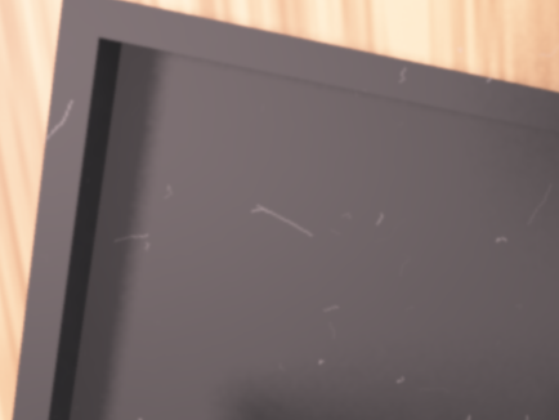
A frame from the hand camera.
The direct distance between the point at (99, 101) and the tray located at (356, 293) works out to 67 mm.
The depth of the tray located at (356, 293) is 149 mm.
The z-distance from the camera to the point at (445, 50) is 141 mm.
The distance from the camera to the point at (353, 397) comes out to 154 mm.
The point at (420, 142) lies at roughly 142 mm from the camera.
